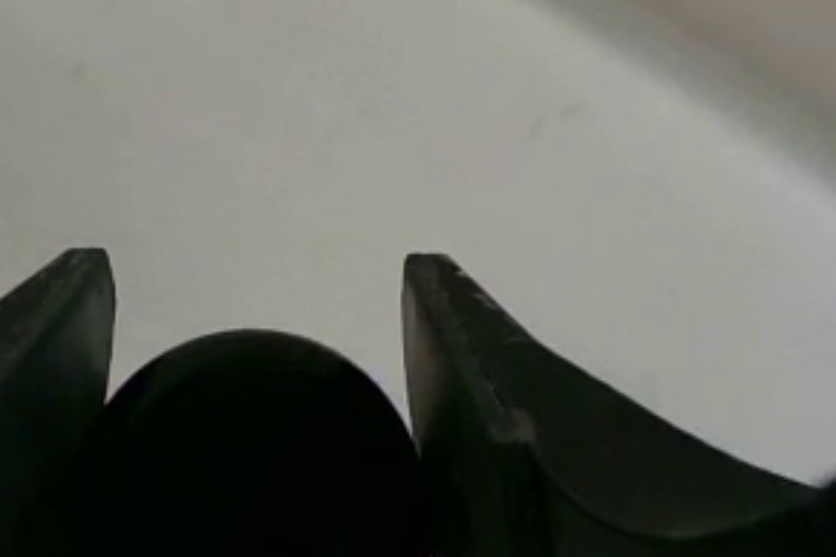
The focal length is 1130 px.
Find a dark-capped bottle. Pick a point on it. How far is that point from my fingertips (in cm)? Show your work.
Where the fingertips would meet: at (254, 280), depth ~ 14.9 cm
Dark-capped bottle: at (249, 515), depth ~ 11.9 cm
Ahead = object depth - fingertip depth = 11.9 - 14.9 = -3.0 cm
Right of the fingertips ~ 0.0 cm
Down from the fingertips ~ 2.2 cm
Straight-line distance = sqrt(ahead**2 + right**2 + down**2) = sqrt((-3.0)**2 + 0.0**2 + 2.2**2) = 3.7 cm
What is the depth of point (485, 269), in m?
0.45
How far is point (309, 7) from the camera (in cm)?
48.9
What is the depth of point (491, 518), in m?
0.09
